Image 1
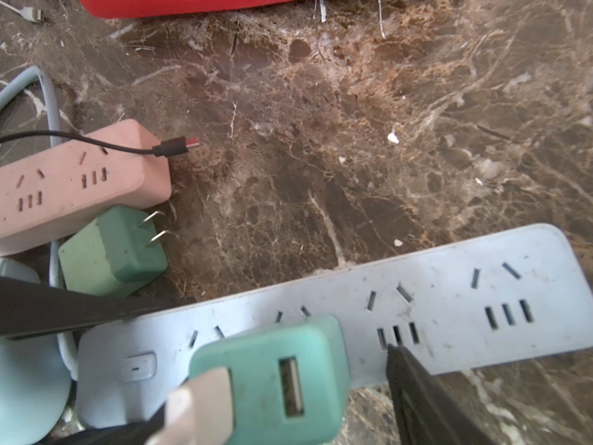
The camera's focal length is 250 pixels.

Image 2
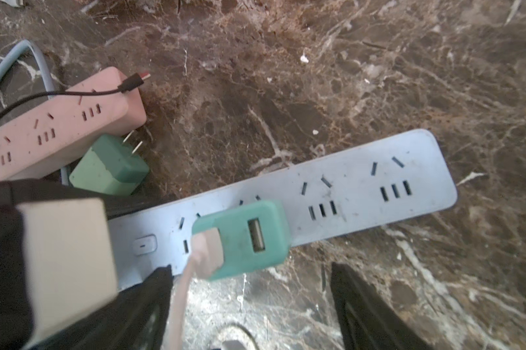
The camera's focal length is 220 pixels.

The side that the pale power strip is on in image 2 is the left.
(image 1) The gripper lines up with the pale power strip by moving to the left.
